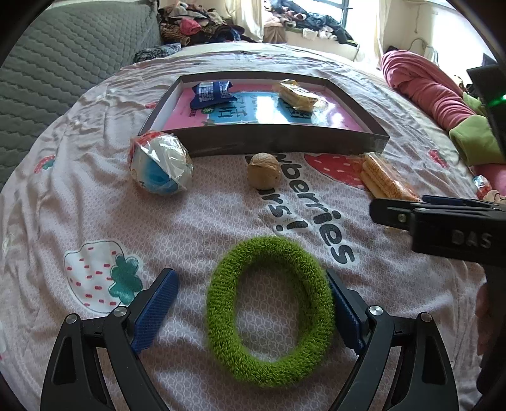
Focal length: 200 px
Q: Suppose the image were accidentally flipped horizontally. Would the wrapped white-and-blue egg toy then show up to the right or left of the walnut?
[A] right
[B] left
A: [A] right
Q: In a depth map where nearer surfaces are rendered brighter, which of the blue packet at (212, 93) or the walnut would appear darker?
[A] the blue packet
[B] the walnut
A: [A] the blue packet
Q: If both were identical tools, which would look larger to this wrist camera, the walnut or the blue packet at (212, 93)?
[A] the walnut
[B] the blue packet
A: [A] the walnut
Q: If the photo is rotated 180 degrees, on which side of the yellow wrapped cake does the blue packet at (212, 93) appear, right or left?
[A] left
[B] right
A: [B] right
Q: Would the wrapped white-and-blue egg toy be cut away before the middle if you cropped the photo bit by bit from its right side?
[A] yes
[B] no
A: [B] no
